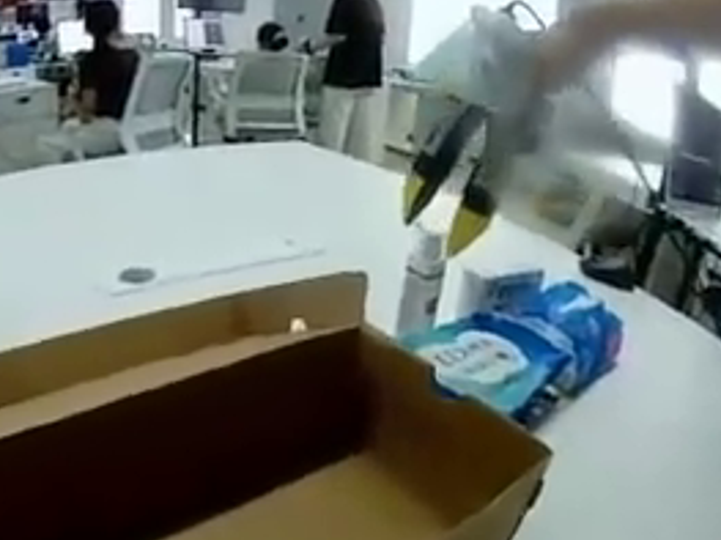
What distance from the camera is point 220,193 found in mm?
918

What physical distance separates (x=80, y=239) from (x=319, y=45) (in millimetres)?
3169

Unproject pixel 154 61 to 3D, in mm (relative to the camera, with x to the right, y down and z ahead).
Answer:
(-838, -960, 2343)

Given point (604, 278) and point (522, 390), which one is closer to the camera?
point (522, 390)

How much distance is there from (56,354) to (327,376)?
20.1cm

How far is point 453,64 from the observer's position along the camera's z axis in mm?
401

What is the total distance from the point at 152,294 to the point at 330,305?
24.1 centimetres

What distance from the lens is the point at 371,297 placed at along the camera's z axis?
2.078ft

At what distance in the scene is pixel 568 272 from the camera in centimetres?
85.7

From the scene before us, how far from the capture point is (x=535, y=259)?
87.2 cm

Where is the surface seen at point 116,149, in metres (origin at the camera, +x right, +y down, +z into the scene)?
(-1.066, -0.587, 2.436)

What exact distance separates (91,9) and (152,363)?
259.5 centimetres

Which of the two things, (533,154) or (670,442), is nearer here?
(533,154)

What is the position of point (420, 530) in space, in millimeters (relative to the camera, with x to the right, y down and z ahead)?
(44, 158, 335)

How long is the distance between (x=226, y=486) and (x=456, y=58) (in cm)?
33.4

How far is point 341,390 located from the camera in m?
0.38

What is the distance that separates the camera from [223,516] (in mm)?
313

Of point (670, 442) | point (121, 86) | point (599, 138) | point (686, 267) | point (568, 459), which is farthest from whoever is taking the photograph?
point (599, 138)

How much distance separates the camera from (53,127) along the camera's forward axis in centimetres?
263.8

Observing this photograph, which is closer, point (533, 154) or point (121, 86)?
point (533, 154)

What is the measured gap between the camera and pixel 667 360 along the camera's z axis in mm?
654

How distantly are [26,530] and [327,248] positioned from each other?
0.55 meters

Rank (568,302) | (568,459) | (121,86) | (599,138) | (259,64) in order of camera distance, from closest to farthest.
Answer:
1. (568,459)
2. (568,302)
3. (121,86)
4. (259,64)
5. (599,138)
